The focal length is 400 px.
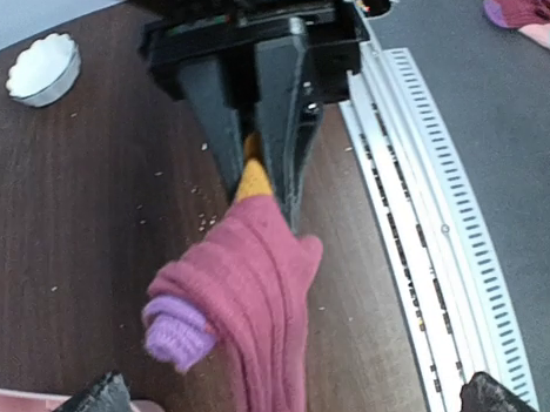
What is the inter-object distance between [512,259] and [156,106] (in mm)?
516

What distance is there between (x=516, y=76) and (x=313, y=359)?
49.9 cm

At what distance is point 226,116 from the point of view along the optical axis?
0.509ft

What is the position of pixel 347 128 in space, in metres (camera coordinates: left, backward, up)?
(-0.093, -0.499, 0.100)

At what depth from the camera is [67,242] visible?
1.567 feet

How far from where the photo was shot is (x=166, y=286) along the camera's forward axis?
121 millimetres

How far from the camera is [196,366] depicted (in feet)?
1.341

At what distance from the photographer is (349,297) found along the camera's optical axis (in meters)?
0.423

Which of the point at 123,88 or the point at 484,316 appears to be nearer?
the point at 484,316

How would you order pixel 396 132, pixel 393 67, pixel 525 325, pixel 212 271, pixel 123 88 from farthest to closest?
1. pixel 123 88
2. pixel 393 67
3. pixel 396 132
4. pixel 525 325
5. pixel 212 271

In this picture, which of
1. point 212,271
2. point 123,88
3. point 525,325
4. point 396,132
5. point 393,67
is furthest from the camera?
point 123,88

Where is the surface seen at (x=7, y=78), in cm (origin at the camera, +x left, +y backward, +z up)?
(51.3, -61.3, 23.9)

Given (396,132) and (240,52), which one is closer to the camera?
(240,52)

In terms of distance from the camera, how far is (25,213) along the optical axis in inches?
19.71

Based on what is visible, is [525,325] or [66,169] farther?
[66,169]

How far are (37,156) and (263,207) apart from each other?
1.767 feet

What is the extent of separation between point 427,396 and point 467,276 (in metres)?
0.143

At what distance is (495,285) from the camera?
1.325 ft

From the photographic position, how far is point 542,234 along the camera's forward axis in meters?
0.418

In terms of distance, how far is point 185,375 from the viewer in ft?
1.341

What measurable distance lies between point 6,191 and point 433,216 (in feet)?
1.997

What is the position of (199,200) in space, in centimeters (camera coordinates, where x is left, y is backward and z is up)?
(9.3, -48.1, 0.7)

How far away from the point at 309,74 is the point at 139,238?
37.1cm
